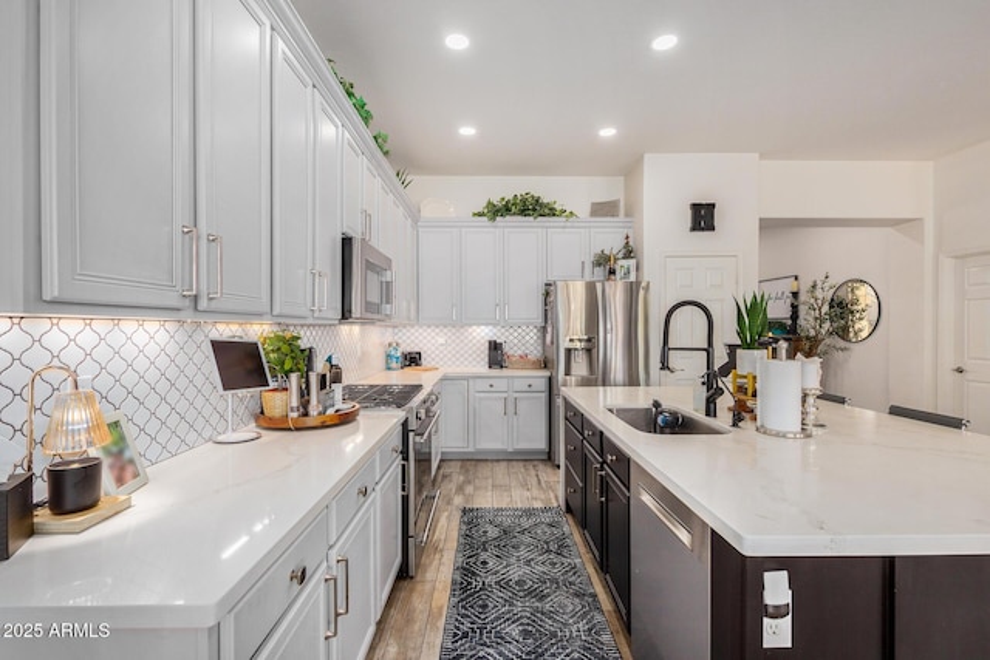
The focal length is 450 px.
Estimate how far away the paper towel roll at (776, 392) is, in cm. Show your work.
Opposite edges: (779, 359), (779, 434)
True size ~ 28.3 cm
Apparent size = 434 - 359 = 75 px
Distance = focal length * true size / apparent size = 450 * 28.3 / 75 = 169.8 cm
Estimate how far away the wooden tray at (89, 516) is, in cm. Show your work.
Opposite edges: (33, 525), (131, 506)
True size ~ 21.1 cm
Apparent size = sqrt((131 - 33)**2 + (525 - 506)**2) = 100 px
Distance = focal length * true size / apparent size = 450 * 21.1 / 100 = 95.0 cm
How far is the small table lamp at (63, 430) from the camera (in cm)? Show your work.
Opposite edges: (65, 367), (60, 515)
True size ~ 31.8 cm
Apparent size = sqrt((65 - 60)**2 + (515 - 367)**2) = 148 px
Distance = focal length * true size / apparent size = 450 * 31.8 / 148 = 96.7 cm
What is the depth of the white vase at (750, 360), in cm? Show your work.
Opposite edges: (736, 356), (768, 356)
True size ~ 15.2 cm
Apparent size = 768 - 736 = 32 px
Distance = focal length * true size / apparent size = 450 * 15.2 / 32 = 213.8 cm
